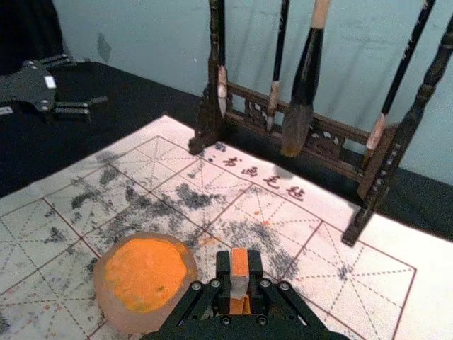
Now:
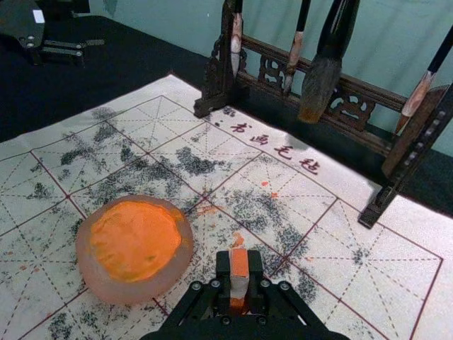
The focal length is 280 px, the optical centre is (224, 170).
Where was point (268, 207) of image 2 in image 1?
[261, 234]
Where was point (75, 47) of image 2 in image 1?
[82, 106]
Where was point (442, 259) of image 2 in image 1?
[415, 269]
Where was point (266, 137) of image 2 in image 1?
[255, 168]
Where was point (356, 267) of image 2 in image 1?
[341, 282]
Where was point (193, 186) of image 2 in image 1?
[193, 220]
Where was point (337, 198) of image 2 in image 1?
[321, 221]
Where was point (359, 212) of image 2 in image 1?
[341, 232]
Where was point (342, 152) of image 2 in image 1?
[324, 178]
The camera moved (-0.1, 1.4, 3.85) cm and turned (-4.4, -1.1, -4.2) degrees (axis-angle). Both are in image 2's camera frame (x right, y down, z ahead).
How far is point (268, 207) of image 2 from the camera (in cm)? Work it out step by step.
Match in image 1: (261, 234)
Lens distortion: small
Corrected for the turn = (261, 234) rotated by (4.4, 1.1, 4.2) degrees = (262, 215)
Parallax in y = 215 - 207 = 8 px, too small to triangulate
Depth by eye ≈ 28.0 cm
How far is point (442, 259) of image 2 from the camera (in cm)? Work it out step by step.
Match in image 1: (415, 269)
Lens distortion: small
Corrected for the turn = (415, 269) rotated by (4.4, 1.1, 4.2) degrees = (411, 260)
Parallax in x = 411 - 442 = -31 px
Pixels from centre = 411 - 224 = 187 px
Depth = (focal length * move right - pixels from centre * move ahead) / parallax = (280 * (-0.1) - 187 * 3.85) / (-31) = (-28 - 719.95) / (-31) = -747.95 / (-31) = 24.1 cm
